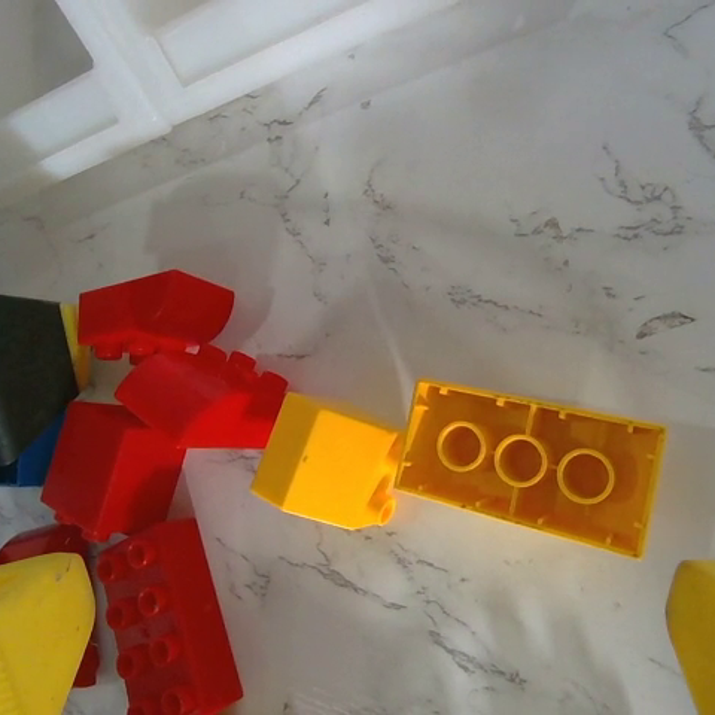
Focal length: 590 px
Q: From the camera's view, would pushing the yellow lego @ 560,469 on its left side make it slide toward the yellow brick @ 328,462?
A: no
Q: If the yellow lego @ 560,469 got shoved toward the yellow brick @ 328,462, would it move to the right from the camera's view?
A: no
